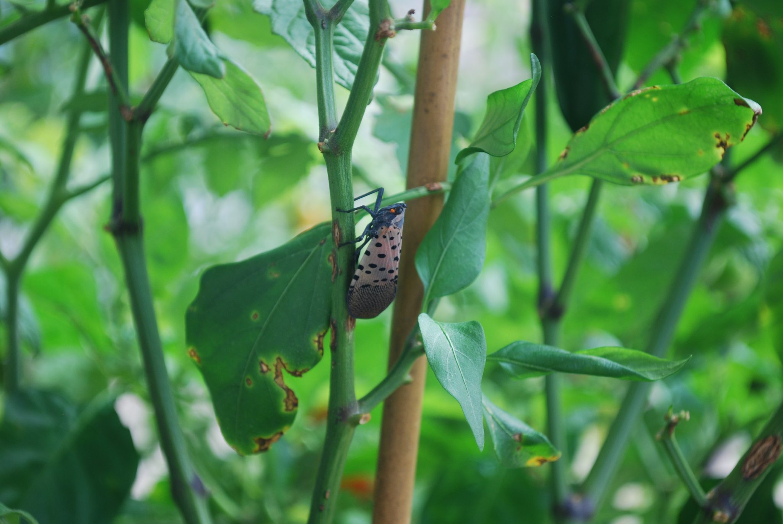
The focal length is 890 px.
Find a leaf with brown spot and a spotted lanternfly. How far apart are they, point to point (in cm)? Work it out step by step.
Leaf with brown spot: pixel (656, 136), depth ≈ 17.6 cm
Spotted lanternfly: pixel (377, 259), depth ≈ 18.8 cm
Offset in the image plane ≈ 6.0 cm
Depth offset = 18.8 - 17.6 = 1.2 cm
Total distance = √(offset in the image plane² + depth offset²) = √(6.0² + 1.2²) = 6.1 cm
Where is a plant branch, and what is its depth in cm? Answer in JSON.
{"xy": [658, 338], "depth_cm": 24.2}
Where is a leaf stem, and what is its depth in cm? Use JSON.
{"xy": [680, 456], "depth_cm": 18.4}
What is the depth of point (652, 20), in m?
0.270
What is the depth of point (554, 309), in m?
0.243
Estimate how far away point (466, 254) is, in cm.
17.3
